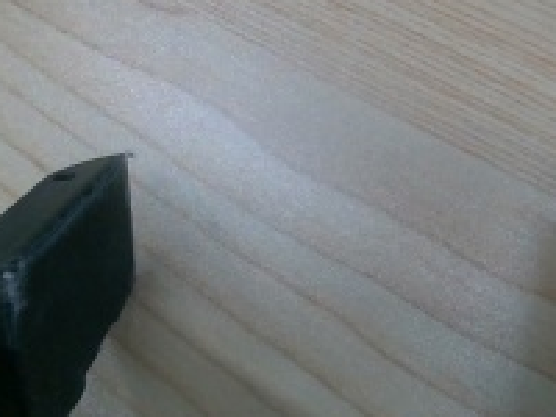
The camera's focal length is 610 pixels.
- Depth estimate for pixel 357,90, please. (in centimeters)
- 12 centimeters
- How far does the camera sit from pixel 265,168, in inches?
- 4 inches
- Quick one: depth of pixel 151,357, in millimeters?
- 102 millimeters
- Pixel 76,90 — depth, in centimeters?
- 12 centimeters
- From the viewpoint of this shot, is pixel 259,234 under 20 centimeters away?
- yes
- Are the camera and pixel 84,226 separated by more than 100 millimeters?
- no
